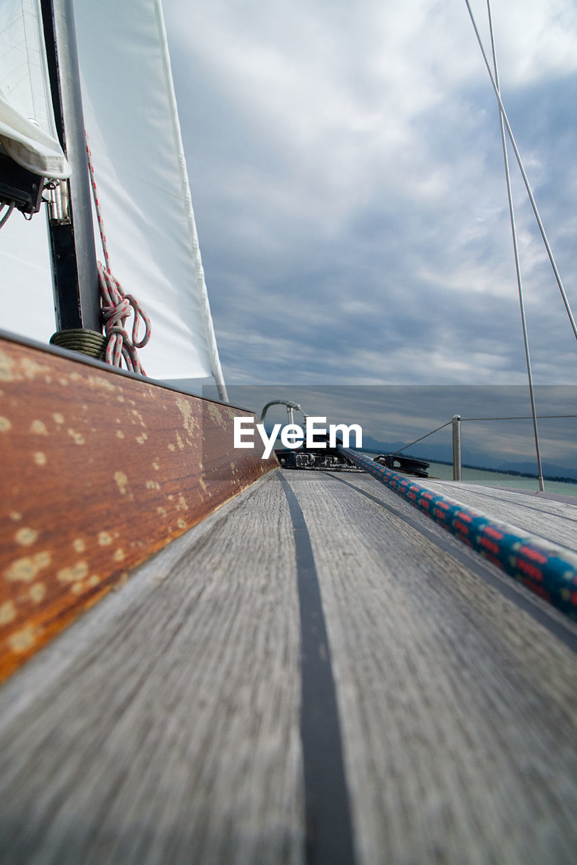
Q1. Give me the depth of the coiled rope at <116, 302>.
A1. Depth: 1.35 m.

Q2. Figure out the length of the coiled rope at <116, 302>.
A2. About 0.70 m, I think.

